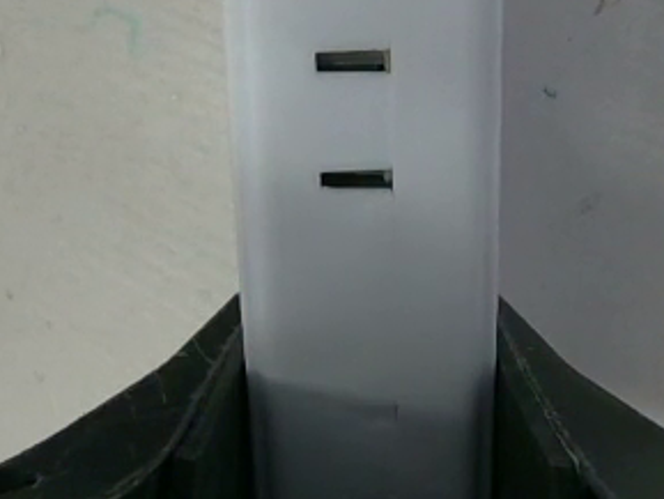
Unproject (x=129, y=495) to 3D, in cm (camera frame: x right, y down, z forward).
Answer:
(-1.5, 1.8, 7.0)

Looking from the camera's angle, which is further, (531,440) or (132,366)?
(132,366)

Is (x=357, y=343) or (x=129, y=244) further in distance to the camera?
(x=129, y=244)

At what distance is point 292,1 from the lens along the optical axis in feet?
0.30

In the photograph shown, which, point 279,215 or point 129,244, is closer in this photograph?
point 279,215

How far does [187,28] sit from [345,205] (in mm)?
107

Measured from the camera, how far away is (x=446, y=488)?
11.1 centimetres

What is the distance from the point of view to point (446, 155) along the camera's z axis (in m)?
0.10

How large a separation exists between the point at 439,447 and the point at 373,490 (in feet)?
0.03

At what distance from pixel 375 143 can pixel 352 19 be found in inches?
0.53

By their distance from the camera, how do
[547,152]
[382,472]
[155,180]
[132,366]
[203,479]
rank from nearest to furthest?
1. [203,479]
2. [382,472]
3. [547,152]
4. [155,180]
5. [132,366]

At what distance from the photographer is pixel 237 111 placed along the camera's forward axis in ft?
0.32

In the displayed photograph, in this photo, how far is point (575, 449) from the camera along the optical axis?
0.08 meters

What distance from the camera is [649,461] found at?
0.08 m

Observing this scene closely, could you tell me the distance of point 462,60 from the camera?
0.308 feet

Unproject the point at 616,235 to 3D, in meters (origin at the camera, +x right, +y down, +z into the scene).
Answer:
(0.053, -0.003, 0.165)

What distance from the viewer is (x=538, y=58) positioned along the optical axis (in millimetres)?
160

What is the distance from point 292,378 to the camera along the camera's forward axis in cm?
10.8

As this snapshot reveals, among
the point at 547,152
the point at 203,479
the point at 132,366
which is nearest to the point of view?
the point at 203,479

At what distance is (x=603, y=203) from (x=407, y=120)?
0.08 metres

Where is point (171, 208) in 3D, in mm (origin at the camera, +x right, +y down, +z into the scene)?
(-37, -10, 211)
